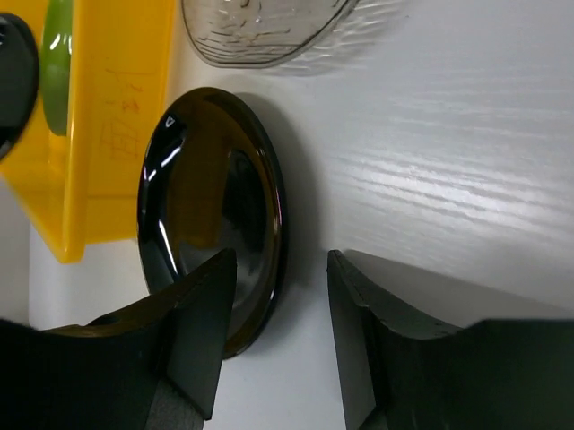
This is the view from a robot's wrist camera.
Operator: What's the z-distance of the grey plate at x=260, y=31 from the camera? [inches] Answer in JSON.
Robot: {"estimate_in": 7.1}
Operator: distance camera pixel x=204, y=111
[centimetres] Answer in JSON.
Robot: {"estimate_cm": 19.1}
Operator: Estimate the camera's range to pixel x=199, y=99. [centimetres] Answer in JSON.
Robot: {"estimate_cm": 19.0}
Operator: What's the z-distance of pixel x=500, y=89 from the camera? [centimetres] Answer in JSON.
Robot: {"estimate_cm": 10.5}
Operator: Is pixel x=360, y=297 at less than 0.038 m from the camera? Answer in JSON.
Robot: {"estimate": false}
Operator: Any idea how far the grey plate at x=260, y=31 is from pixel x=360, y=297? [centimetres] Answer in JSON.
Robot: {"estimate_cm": 14.9}
